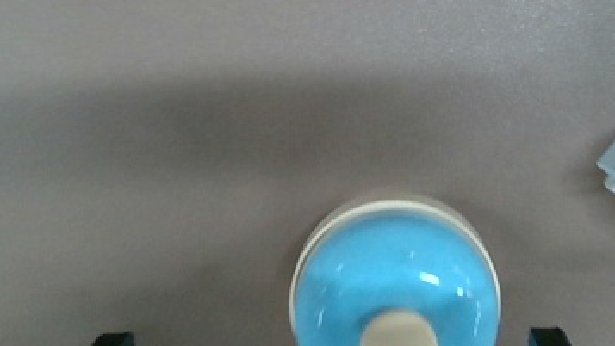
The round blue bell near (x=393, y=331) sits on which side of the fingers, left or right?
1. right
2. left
1
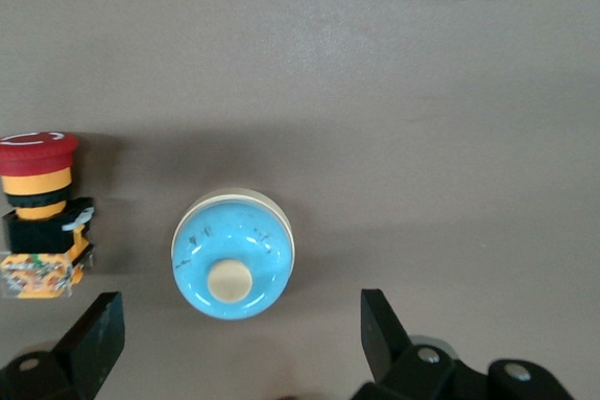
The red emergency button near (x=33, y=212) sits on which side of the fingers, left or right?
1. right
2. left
2
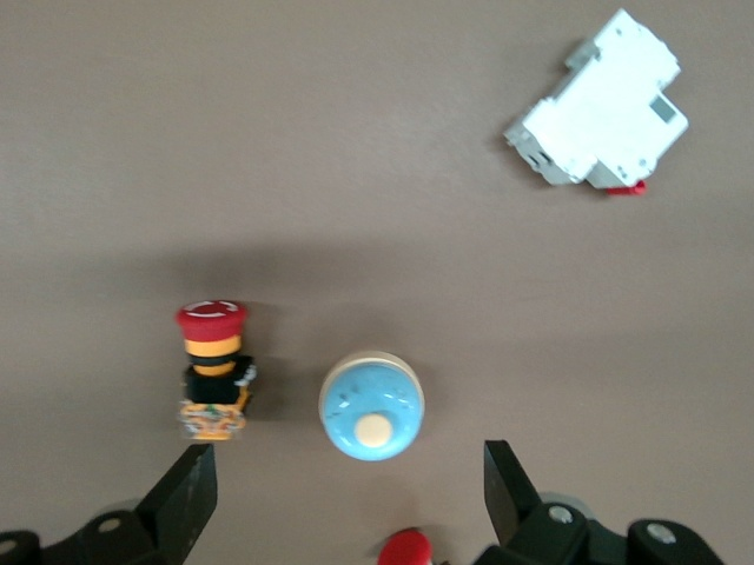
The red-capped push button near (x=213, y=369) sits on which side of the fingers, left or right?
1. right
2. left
2
